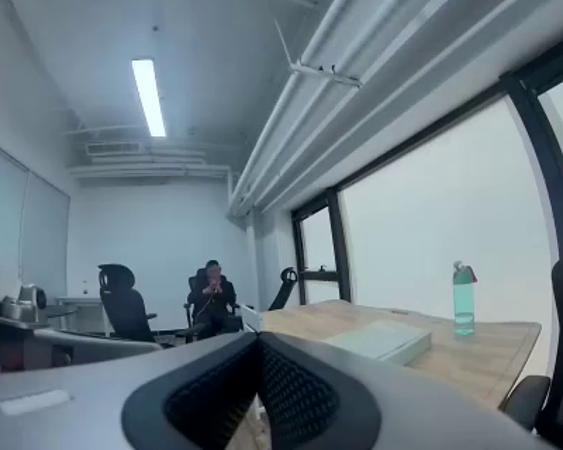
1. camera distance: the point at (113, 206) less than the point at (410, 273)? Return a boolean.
false
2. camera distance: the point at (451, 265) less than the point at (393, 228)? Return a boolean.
true
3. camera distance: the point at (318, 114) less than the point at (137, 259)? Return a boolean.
true
